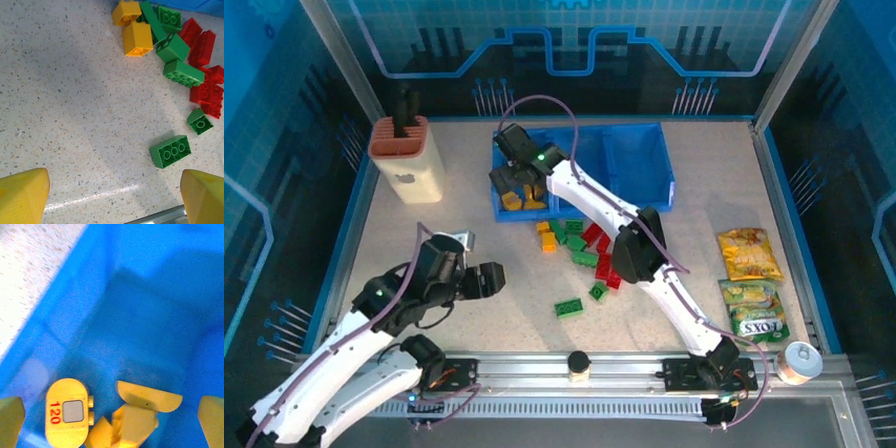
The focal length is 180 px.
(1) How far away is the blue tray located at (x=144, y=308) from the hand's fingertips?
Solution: It measures 155 millimeters.
